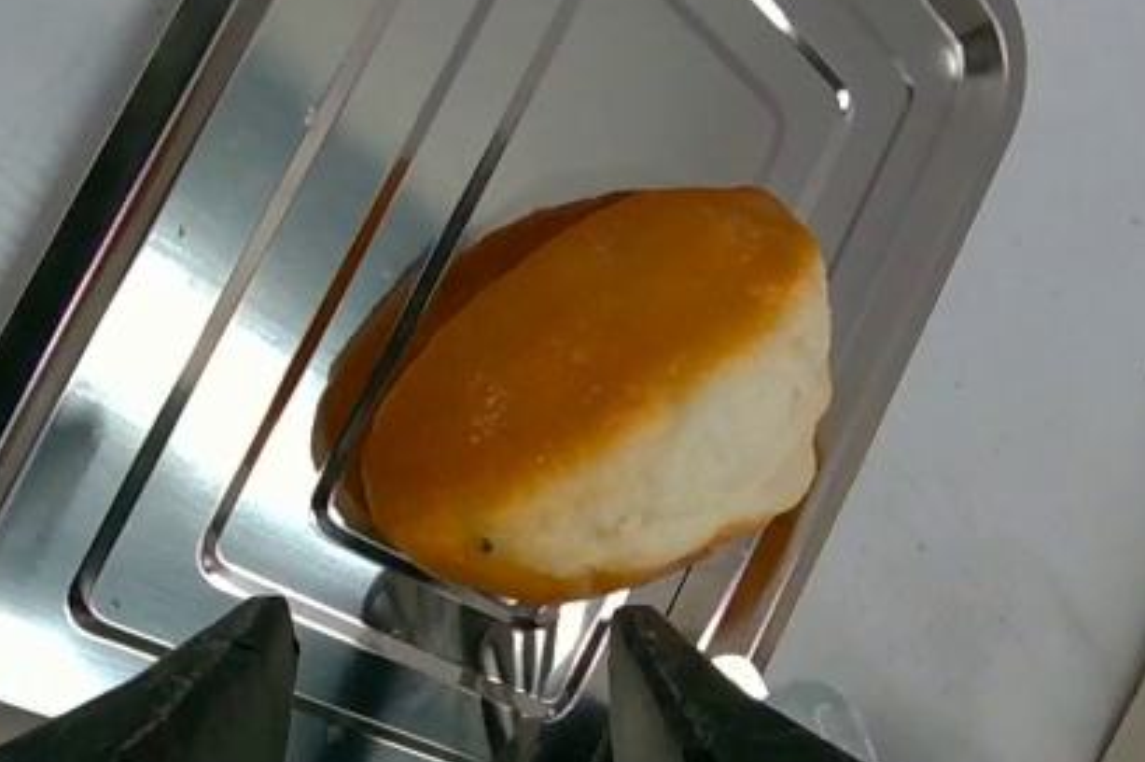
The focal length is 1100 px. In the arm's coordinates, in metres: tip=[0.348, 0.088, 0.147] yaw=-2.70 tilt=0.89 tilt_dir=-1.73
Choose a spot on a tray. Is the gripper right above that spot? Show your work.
Tray: at (446, 29)
Going straight down, the gripper lands at: (142, 487)
Error right in the image ≈ 0.081 m
Error up in the image ≈ 0.111 m
Image right, in the arm's axes = (cos(yaw), sin(yaw)) = (cos(-2.70), sin(-2.70)) = (-0.904, -0.427)
Image up, in the arm's axes = (-sin(yaw), cos(yaw)) = (0.427, -0.904)
Move = error right · image right + error up · image up = 0.081 · (-0.904, -0.427) + 0.111 · (0.427, -0.904) = (-0.026, -0.135) m
Target = tip + move = (0.348, 0.088) + (-0.026, -0.135) = (0.322, -0.047) m
Length of the move = √((-0.026)² + (-0.135)²) = 0.137 m
Lined up (within 0.02 m)? 0.137 ≥ 0.02, so no
